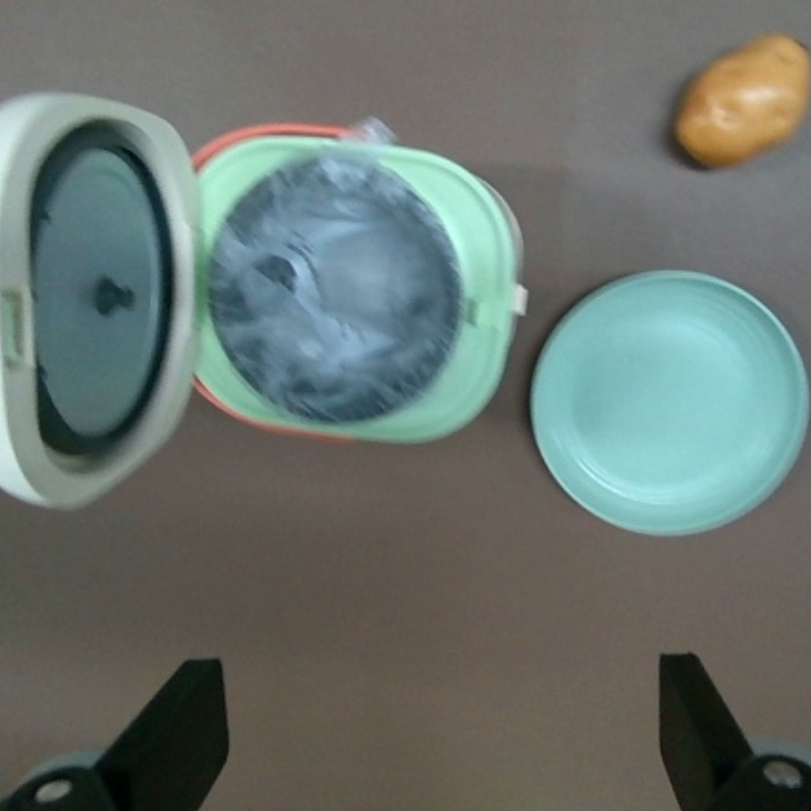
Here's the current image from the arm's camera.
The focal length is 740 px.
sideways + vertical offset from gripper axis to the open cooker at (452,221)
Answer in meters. 0.014 metres to the left and 0.113 metres up.
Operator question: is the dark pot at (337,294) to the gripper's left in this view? Yes.
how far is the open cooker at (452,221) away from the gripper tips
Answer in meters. 0.260 metres.
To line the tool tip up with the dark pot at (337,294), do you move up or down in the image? Up.
